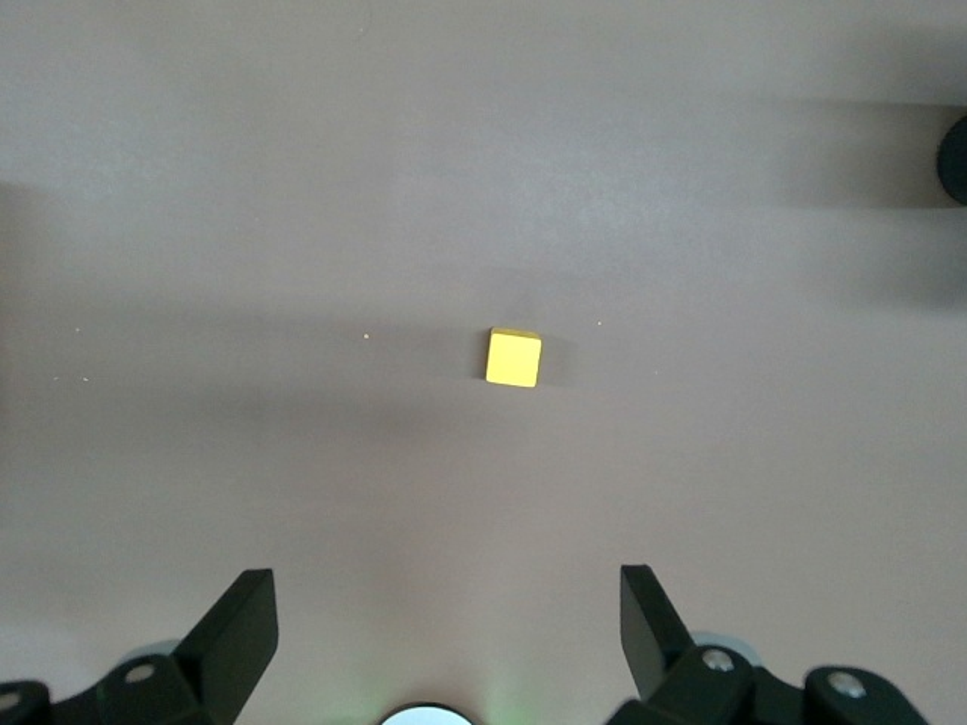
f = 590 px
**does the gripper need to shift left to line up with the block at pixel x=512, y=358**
no

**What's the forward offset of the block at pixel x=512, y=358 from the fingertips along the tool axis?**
about 41.0 centimetres

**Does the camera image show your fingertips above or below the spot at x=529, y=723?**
above

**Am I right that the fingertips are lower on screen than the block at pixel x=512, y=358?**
yes

